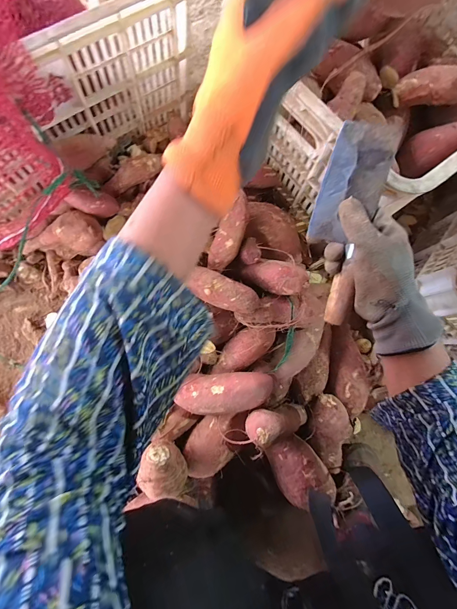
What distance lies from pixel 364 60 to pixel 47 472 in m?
0.65

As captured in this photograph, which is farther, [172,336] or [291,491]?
[291,491]

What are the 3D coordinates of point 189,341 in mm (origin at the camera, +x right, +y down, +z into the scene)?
(-28, 25, 197)

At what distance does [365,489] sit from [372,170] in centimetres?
47.9

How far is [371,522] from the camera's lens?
17.67 inches

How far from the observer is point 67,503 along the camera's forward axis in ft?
0.45

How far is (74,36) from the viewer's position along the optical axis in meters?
0.31

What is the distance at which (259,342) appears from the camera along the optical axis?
416mm

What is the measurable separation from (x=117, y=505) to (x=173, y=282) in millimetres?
133

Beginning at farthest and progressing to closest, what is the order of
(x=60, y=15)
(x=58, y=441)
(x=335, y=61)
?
1. (x=335, y=61)
2. (x=60, y=15)
3. (x=58, y=441)

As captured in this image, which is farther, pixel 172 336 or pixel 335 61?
pixel 335 61

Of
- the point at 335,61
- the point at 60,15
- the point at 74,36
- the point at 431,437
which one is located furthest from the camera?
the point at 335,61

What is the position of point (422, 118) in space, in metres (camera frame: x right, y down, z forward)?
(0.383, -0.370, 0.532)

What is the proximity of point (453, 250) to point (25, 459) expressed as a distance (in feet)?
2.01

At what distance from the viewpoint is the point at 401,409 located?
0.29m

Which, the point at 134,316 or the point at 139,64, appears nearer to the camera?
the point at 134,316

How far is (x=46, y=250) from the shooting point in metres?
0.50

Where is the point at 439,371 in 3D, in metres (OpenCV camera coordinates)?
(0.194, 0.060, 0.266)

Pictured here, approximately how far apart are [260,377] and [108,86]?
19.78 inches

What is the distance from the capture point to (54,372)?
0.15 meters

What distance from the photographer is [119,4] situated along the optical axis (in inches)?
12.31

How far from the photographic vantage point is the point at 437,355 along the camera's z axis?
0.27 metres

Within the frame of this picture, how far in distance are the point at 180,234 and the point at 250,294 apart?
0.24m
